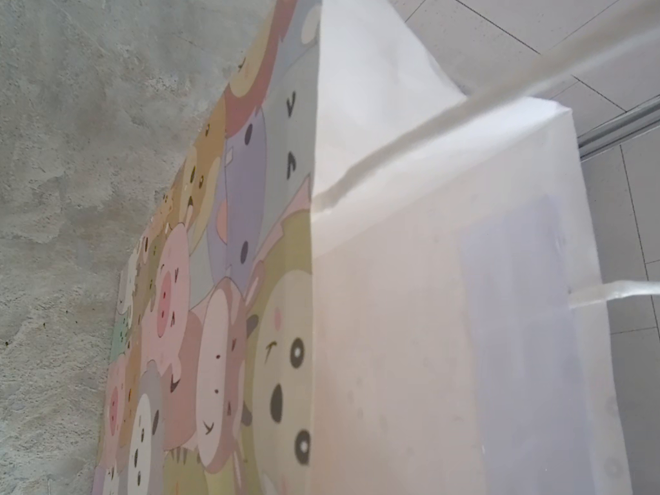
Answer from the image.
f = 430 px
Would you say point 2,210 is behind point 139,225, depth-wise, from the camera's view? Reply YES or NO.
NO.

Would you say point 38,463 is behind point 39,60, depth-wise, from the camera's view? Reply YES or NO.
NO.

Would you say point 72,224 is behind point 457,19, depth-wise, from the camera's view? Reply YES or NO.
NO.

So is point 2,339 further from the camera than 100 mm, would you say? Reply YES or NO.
YES.

